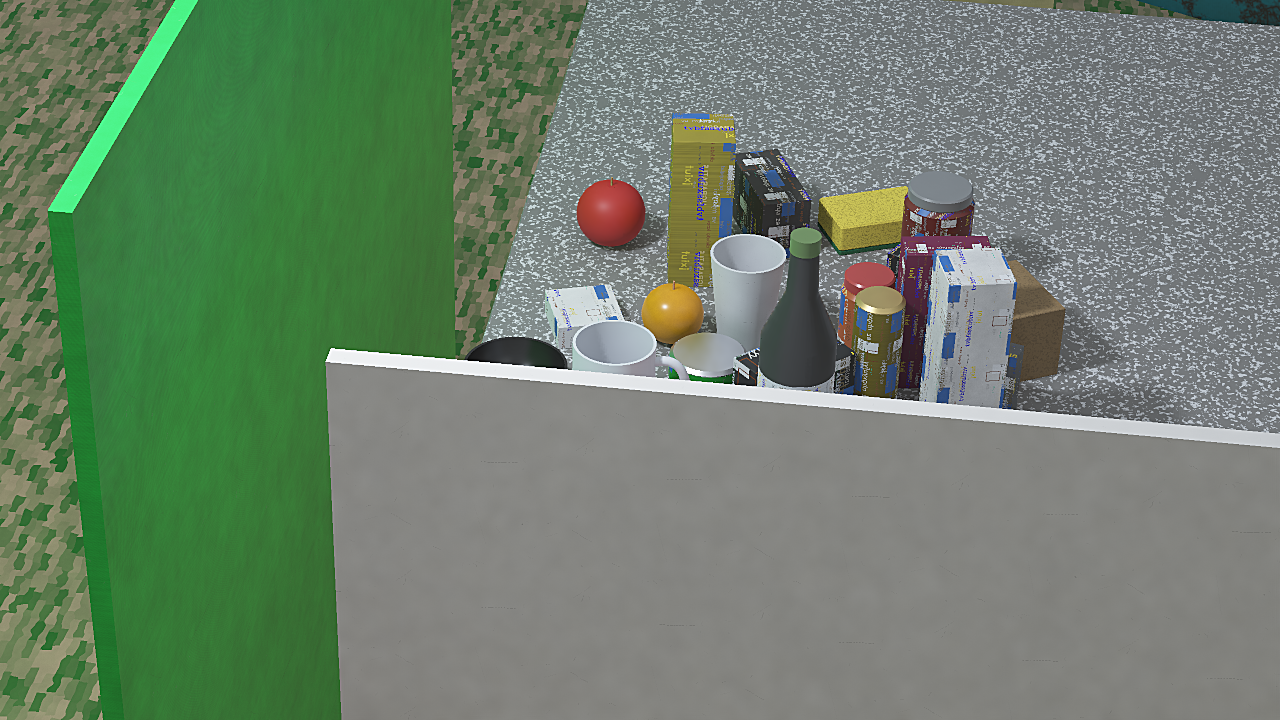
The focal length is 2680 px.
Query: What's the z-distance of the box seen at (769, 197) from the camera?
Result: Its depth is about 10.1 feet.
Query: Please report the distance between the lens and the spot at (602, 202).
Result: I'd say 10.1 feet.
Query: I'm trying to figure out if the spot at (1014, 676) or the spot at (568, 321) is closer to the camera. Which?
Result: The spot at (1014, 676) is the nearer one.
Query: Pick the farther one: the spot at (1061, 316) or the spot at (491, 665).
Result: The spot at (1061, 316).
Query: need distance the box seen at (769, 197) to the spot at (1061, 316)
Result: ~1.3 feet
Query: Camera distance of the spot at (820, 338)?
Result: Roughly 8.6 feet.
Query: Let me know the depth of the spot at (780, 365).
Result: Depth: 8.6 feet.
